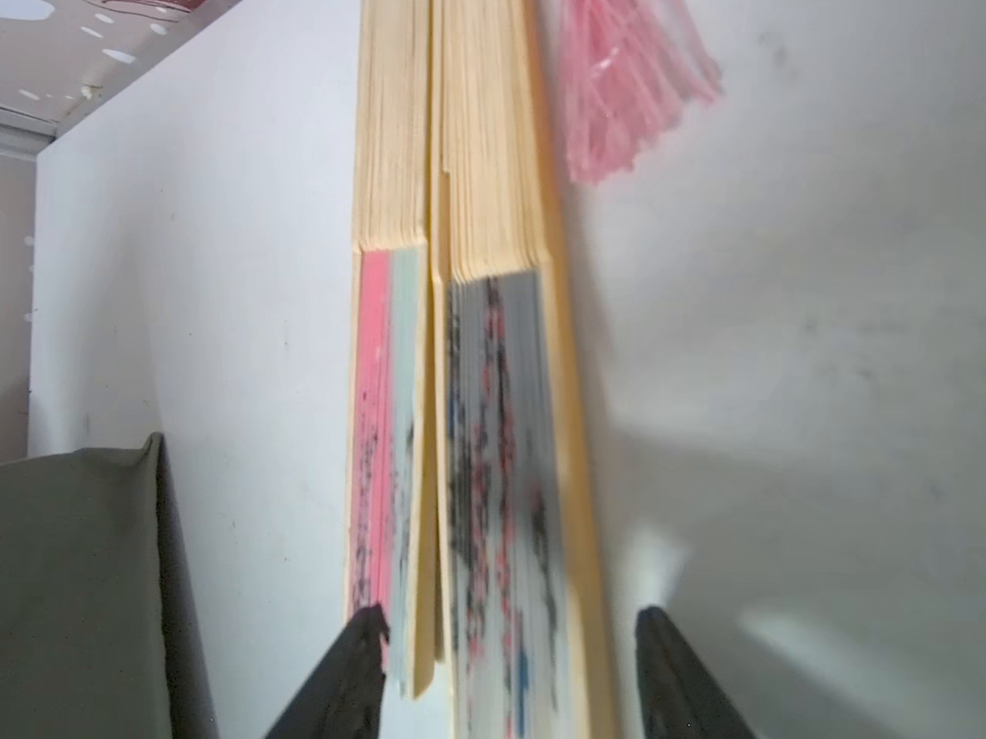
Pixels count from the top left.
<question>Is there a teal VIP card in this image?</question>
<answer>No</answer>
